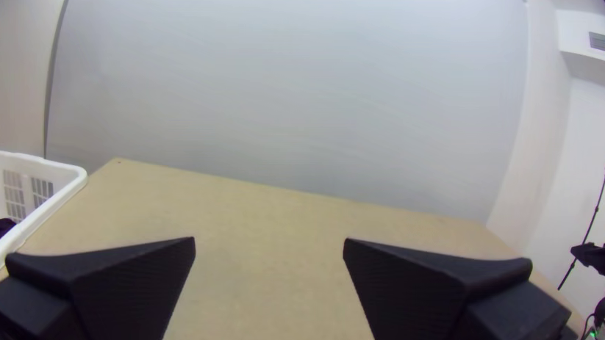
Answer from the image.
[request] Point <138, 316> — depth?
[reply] Maybe 54 mm.
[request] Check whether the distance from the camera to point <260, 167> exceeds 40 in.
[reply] No.
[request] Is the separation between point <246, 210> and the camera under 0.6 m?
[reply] Yes.
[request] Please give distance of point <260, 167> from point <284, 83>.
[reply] 235 mm
